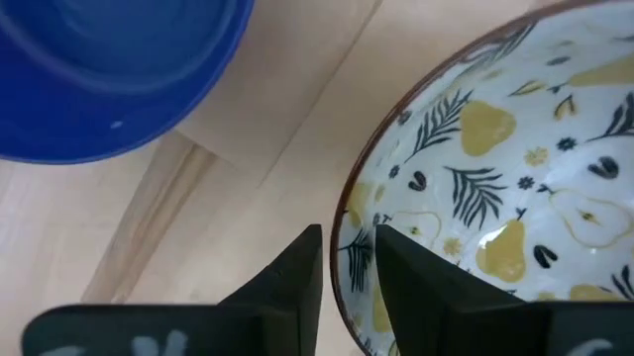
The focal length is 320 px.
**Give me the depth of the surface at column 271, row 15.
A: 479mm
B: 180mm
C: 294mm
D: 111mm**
D

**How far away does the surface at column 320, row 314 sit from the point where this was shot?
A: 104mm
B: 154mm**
B

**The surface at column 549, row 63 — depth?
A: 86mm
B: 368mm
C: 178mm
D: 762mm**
A

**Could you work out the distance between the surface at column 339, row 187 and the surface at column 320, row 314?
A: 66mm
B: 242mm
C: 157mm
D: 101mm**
A

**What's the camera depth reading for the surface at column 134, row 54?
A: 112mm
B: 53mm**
A

